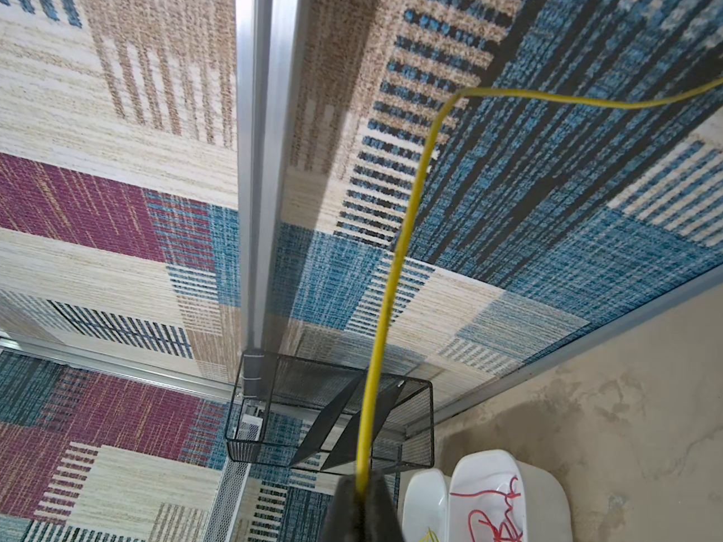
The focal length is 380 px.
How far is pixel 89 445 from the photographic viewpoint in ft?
2.594

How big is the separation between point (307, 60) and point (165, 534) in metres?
0.889

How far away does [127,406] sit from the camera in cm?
84.5

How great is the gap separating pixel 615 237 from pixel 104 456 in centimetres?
98.0

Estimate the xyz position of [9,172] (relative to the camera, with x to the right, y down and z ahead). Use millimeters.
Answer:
(-343, -90, 367)

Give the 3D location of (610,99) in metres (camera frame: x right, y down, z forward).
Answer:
(0.161, -0.104, 0.248)

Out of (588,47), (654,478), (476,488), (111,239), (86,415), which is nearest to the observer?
(588,47)

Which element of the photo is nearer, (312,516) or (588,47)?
(588,47)

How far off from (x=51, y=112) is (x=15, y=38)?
5.6cm

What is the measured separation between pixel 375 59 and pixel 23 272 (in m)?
0.587

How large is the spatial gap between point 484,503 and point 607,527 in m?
0.165

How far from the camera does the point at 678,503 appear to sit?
29.2 centimetres

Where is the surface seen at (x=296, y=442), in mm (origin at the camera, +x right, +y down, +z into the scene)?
(-158, 390, 905)

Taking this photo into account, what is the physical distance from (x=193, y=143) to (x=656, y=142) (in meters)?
0.351

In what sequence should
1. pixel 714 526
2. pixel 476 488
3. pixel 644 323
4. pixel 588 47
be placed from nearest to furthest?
pixel 588 47 < pixel 714 526 < pixel 644 323 < pixel 476 488

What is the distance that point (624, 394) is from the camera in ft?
1.195

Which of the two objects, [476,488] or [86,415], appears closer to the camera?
[476,488]

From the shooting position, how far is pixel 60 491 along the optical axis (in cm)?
74.2

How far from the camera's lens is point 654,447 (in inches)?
12.64

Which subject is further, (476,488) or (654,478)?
(476,488)

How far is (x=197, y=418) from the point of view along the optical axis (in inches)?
34.36

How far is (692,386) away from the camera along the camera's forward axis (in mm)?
306

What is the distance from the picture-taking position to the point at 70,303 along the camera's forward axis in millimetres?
611
